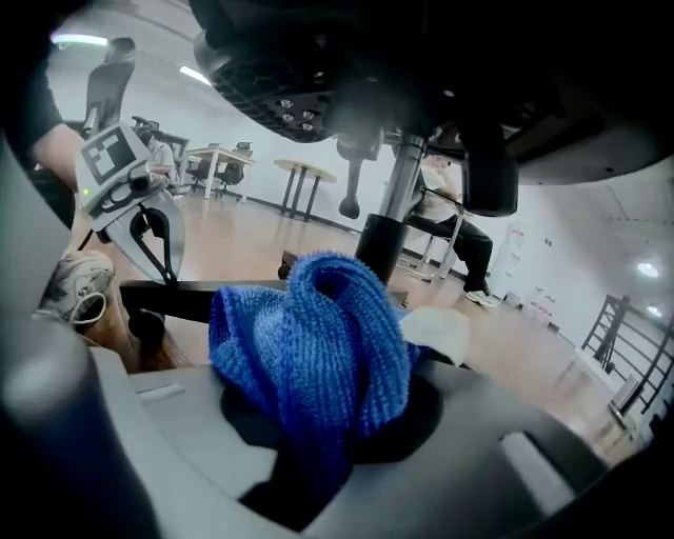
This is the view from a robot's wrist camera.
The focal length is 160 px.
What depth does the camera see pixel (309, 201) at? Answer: 2588 mm, roughly.
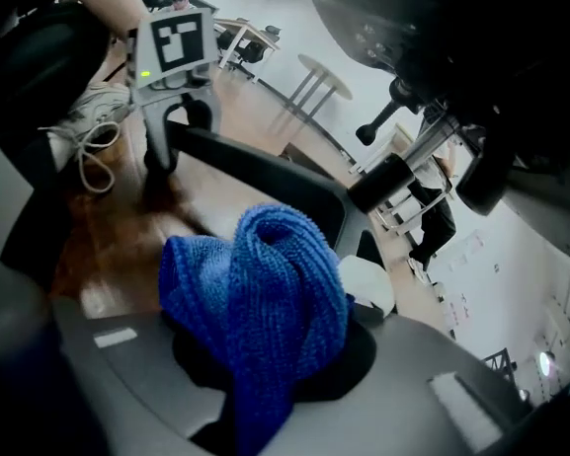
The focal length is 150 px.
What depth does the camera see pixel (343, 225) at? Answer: 167 mm, roughly.
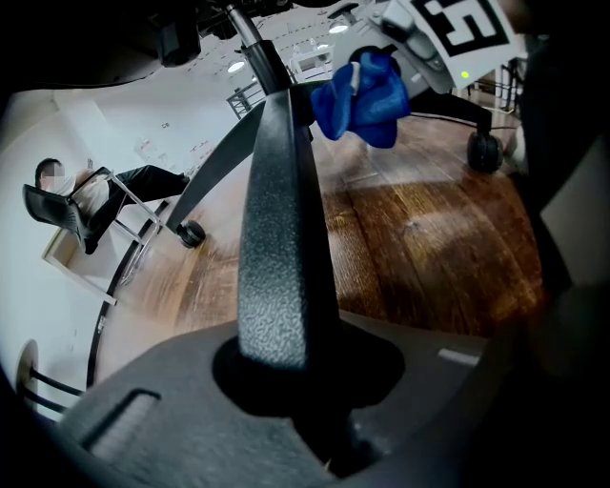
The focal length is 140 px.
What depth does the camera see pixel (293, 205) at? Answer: 70 mm, roughly.
